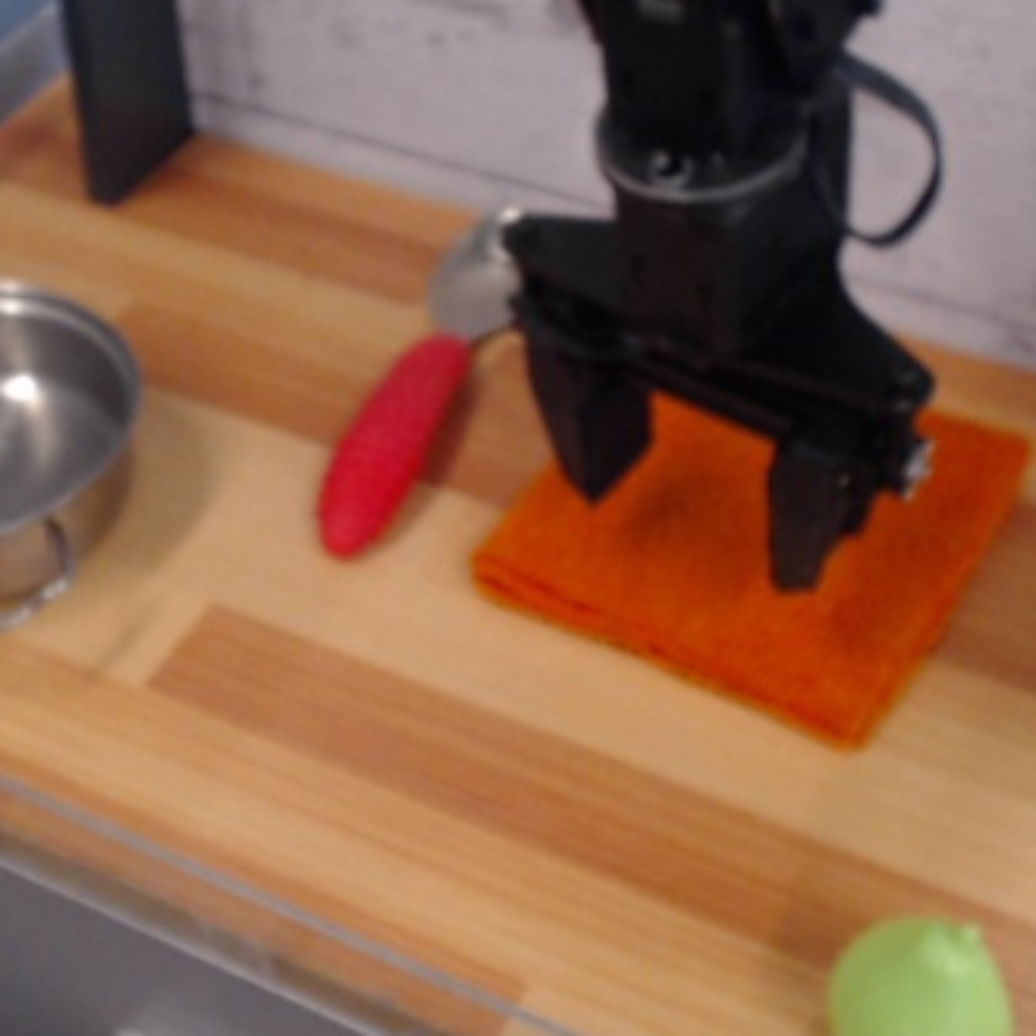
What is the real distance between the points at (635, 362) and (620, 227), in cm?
4.4
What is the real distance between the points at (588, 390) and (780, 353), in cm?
5.8
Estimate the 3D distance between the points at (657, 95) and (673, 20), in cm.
1.7
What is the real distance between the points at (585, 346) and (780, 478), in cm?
5.4
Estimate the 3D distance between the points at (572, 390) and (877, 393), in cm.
7.7
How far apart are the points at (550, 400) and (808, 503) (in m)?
0.068
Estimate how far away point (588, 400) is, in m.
0.429
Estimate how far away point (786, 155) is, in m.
0.354
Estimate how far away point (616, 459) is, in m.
0.452
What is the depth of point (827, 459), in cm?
38.2
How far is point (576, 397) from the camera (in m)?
0.424
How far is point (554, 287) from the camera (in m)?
0.421
